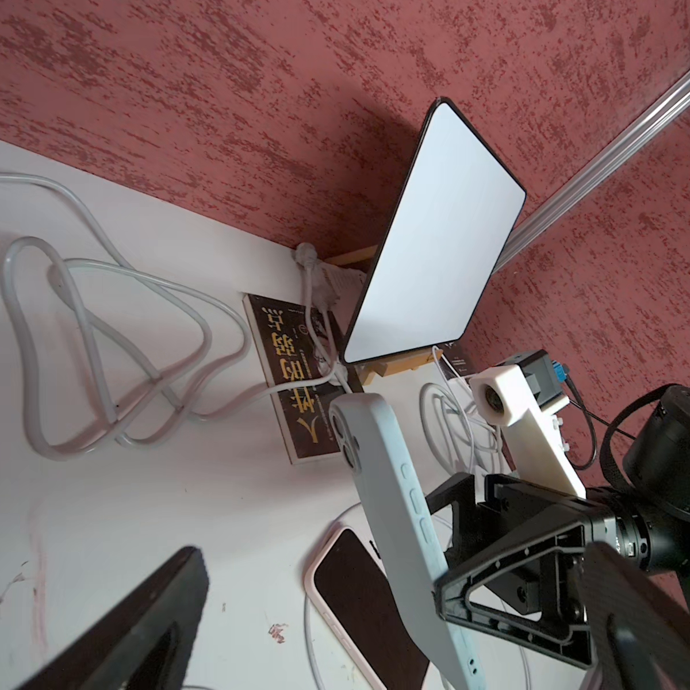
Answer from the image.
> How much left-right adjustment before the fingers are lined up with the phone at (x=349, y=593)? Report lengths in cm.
left 4.1
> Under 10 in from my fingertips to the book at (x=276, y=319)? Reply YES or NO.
NO
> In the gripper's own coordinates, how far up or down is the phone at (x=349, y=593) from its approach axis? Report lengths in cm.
down 26.8
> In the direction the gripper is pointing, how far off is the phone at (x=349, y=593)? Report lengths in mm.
160
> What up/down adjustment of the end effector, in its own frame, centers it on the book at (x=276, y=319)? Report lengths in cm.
down 11.0
